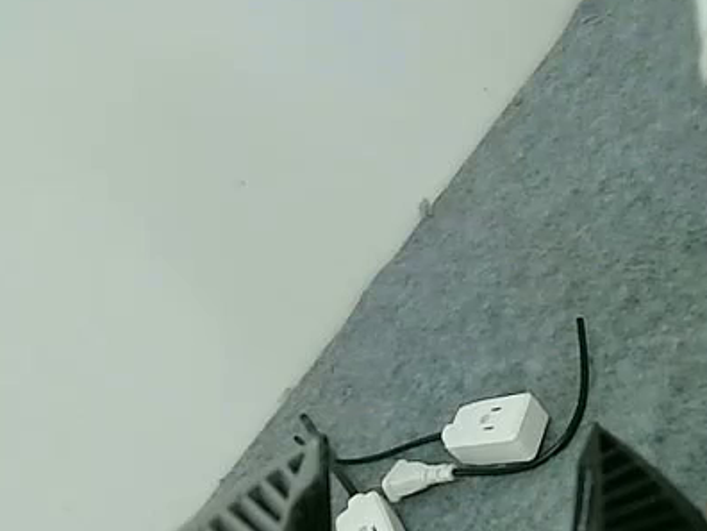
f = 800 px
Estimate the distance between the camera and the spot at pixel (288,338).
The spot at pixel (288,338) sits about 597 mm away.
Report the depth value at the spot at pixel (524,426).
It's 381 mm away.
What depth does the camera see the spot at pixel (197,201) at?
It's roughly 558 mm from the lens.
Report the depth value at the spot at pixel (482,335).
Approximately 488 mm.
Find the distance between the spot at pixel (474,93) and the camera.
The camera is 707 mm from the spot at pixel (474,93).
